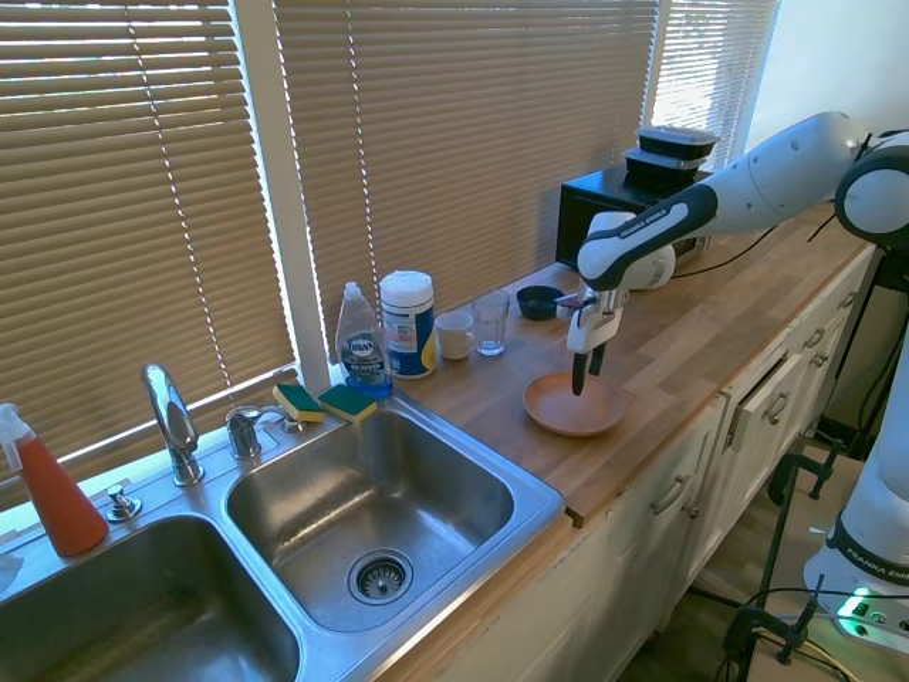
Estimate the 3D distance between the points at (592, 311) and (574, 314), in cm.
3.4
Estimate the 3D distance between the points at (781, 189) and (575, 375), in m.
0.488
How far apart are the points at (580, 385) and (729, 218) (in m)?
0.428
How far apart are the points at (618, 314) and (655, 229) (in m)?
0.340
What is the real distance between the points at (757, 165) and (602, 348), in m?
0.487
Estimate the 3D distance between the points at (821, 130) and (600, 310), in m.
0.457
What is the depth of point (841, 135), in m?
0.674
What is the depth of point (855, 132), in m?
0.676
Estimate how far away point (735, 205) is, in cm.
77.5
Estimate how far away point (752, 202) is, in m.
0.762
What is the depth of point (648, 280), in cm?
96.0
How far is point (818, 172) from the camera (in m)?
0.695
